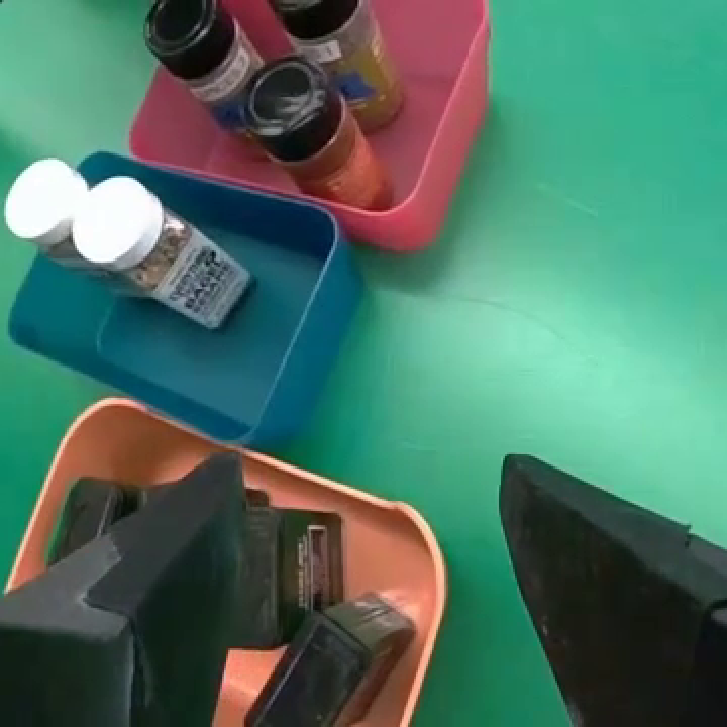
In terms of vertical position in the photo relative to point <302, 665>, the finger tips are further up.
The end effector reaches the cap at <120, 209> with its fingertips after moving 10.6 cm left, 1.6 cm up and 23.1 cm forward.
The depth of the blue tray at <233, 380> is 39.7 cm.
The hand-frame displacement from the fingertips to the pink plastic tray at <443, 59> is 6.2 cm right, 8.9 cm up and 31.1 cm forward.
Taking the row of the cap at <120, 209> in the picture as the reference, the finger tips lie below it.
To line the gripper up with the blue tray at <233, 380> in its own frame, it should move 6.0 cm left and 9.1 cm down.
